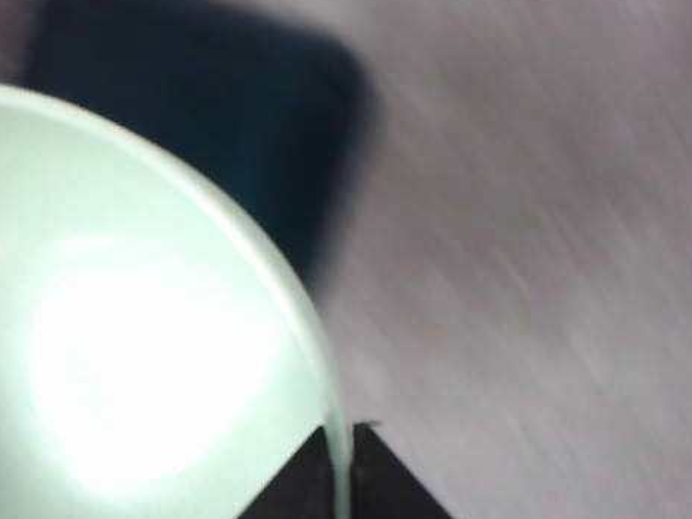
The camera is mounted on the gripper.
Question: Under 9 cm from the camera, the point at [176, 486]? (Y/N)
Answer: N

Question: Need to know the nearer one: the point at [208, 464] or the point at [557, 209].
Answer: point at [208, 464]

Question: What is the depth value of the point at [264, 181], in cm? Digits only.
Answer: 28.5

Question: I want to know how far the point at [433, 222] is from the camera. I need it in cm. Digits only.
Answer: 27.7

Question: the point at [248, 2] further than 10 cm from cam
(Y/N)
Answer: Y

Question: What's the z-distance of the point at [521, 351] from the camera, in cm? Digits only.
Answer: 26.9

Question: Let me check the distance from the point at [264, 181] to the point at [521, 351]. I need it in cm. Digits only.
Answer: 12.6

